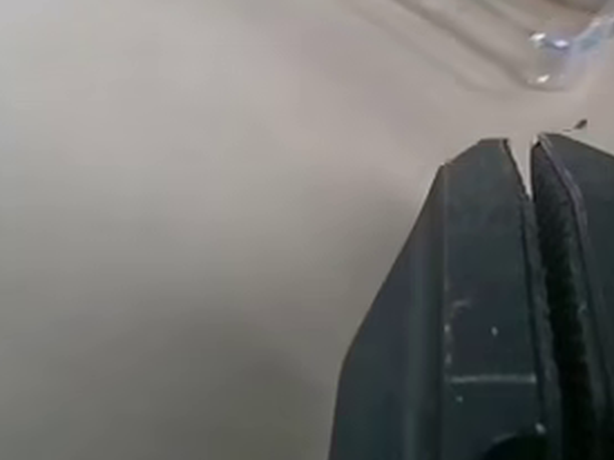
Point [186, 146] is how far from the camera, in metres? 0.129 m
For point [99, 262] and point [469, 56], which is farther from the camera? Point [469, 56]
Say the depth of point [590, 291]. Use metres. 0.065 m
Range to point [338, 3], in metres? 0.147 m
